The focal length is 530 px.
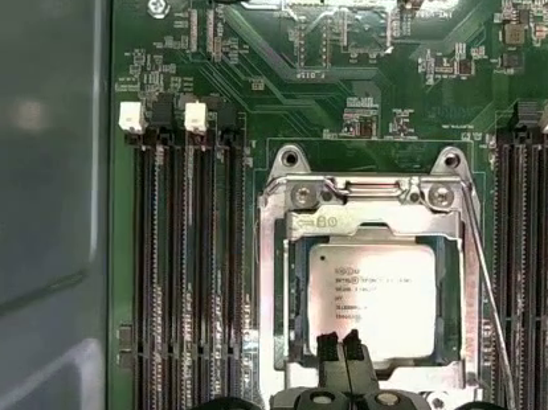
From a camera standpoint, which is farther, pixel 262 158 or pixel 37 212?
pixel 262 158

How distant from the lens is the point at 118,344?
0.612ft

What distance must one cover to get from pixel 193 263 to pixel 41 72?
0.252ft

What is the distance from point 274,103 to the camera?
180 mm

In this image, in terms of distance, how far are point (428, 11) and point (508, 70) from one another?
0.114 ft

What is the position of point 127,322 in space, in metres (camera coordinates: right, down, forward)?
(-0.050, 0.040, 0.186)

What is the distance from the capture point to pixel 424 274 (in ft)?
0.564

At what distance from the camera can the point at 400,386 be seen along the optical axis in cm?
17.6

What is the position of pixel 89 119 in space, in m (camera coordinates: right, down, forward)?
(-0.060, -0.028, 0.174)

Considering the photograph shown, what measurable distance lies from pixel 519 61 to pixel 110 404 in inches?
7.25

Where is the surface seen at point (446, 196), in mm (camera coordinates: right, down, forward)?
(58, -3, 172)

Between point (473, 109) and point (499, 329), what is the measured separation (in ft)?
0.252

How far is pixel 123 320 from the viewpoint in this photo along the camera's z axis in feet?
0.610

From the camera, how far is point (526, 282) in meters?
0.175

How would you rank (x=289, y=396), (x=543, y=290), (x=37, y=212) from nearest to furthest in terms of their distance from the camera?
(x=289, y=396)
(x=37, y=212)
(x=543, y=290)

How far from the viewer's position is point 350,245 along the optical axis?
0.173 m

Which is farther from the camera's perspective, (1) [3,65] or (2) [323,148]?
(2) [323,148]

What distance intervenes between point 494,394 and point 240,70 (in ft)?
0.468

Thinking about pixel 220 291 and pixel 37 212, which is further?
pixel 220 291

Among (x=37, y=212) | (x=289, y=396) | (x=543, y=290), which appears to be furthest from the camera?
(x=543, y=290)

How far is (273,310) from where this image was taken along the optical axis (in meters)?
0.182

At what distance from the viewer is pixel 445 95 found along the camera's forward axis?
176mm
